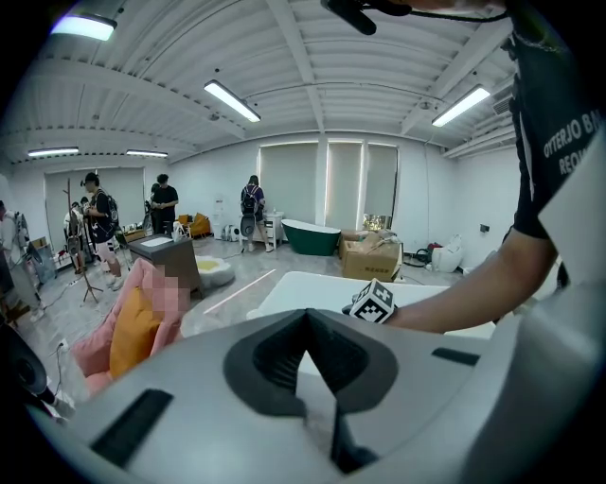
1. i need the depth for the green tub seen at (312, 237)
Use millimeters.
2636
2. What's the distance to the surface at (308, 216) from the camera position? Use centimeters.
315
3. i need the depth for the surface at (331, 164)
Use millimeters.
2725
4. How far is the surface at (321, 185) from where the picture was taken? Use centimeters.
287
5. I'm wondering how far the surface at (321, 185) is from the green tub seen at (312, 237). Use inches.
45
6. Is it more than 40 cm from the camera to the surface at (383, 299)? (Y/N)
N
